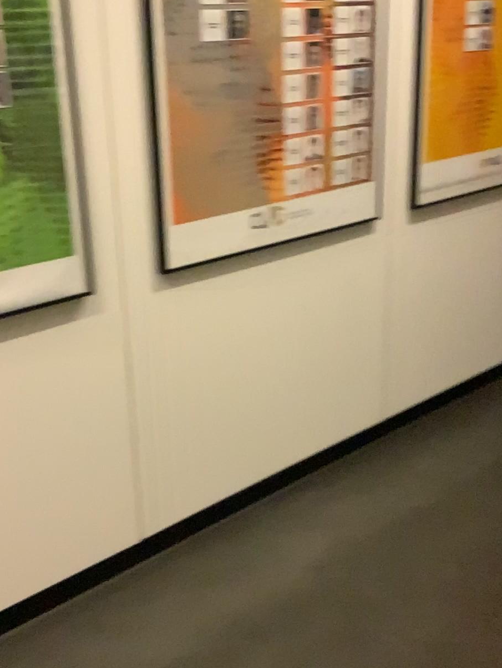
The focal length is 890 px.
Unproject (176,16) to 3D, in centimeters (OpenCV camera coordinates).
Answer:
(-19, -79, 220)

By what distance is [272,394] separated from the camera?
2820 mm

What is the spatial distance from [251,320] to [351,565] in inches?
30.1

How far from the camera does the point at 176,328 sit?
2.47 meters

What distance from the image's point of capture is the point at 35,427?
2.19m

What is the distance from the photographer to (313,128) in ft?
8.69

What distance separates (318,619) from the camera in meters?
2.31

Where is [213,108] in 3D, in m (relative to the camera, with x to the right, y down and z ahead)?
(-0.10, -0.60, 2.35)

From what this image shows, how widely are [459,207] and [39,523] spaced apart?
6.38ft

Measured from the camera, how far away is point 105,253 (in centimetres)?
223

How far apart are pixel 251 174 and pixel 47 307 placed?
2.38ft

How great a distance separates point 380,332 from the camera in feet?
10.4

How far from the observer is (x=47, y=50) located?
77.5 inches

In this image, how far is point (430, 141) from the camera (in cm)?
308

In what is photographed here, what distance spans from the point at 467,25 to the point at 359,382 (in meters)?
1.30

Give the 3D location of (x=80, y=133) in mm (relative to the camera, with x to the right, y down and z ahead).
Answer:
(-403, -476, 2091)

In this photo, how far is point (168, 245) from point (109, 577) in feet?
3.06
